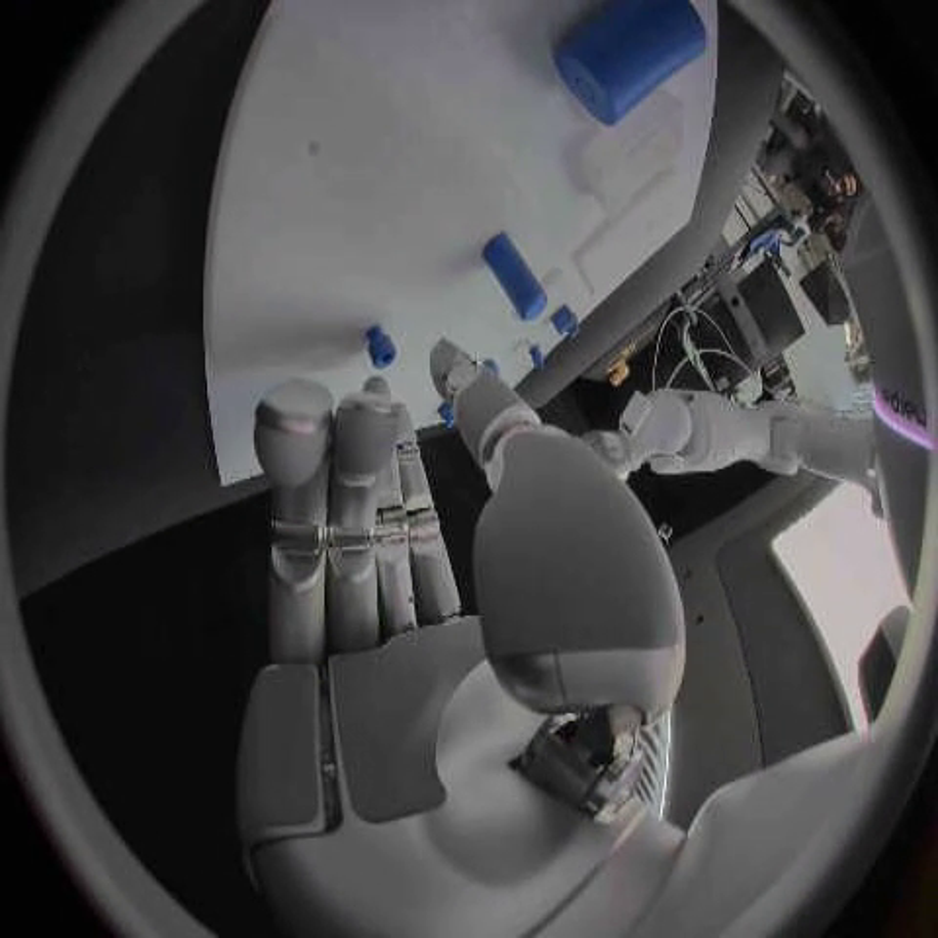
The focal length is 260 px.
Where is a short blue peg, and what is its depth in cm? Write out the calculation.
Position in the image: (514, 276)
Edge pixels: (491, 240), (539, 316)
Span in the image = sqrt((539 - 491)^2 + (316 - 240)^2) = 90 px
True span: about 4.1 cm
Distance from the camera = focal length * true span / span in the image = 260 * 4.1 / 90 = 11.8 cm
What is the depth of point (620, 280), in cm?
26.4
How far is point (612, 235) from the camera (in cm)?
16.9
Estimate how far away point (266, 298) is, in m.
0.08
